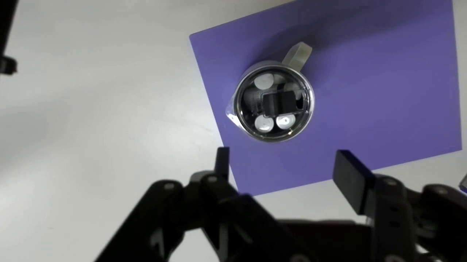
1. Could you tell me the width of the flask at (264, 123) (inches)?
Approximately 3.3 in.
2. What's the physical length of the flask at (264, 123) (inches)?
Approximately 4.8 in.
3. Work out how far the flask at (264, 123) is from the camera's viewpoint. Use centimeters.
Approximately 29.5 cm.
